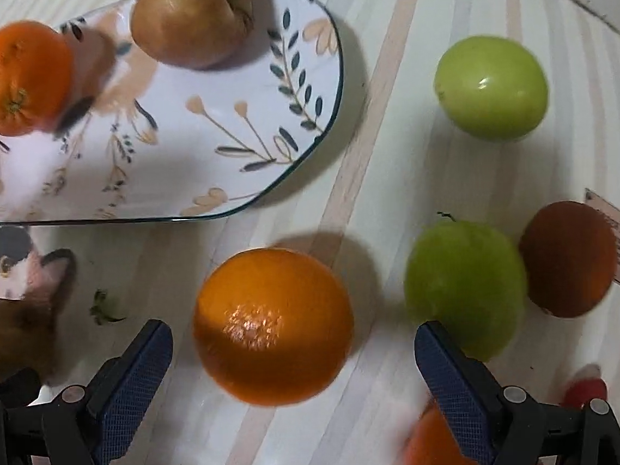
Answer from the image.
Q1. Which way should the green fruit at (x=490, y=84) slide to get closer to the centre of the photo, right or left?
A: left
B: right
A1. A

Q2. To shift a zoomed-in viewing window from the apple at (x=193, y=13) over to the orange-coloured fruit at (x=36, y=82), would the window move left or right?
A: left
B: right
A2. A

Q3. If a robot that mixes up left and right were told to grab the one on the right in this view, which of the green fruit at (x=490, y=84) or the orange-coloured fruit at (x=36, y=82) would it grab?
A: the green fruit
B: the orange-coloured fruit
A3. B

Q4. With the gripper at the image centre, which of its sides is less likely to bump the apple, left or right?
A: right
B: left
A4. A

